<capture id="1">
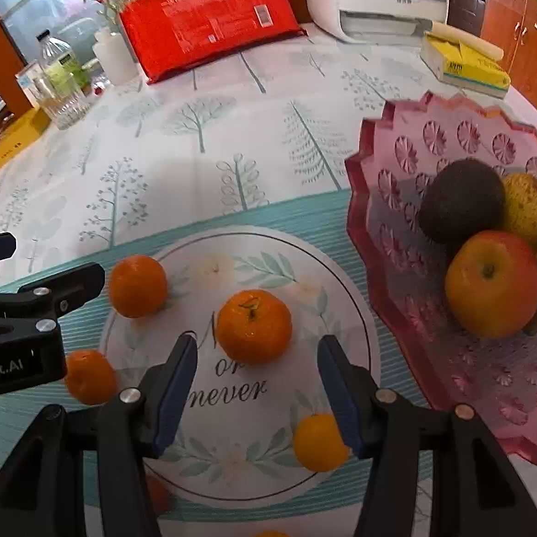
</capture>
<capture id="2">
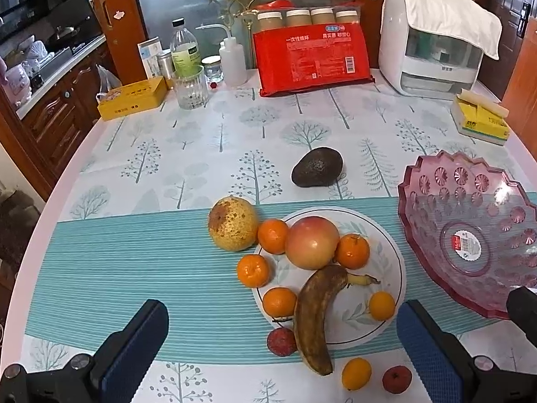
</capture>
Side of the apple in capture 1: right.
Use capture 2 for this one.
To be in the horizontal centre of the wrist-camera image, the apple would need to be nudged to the left.
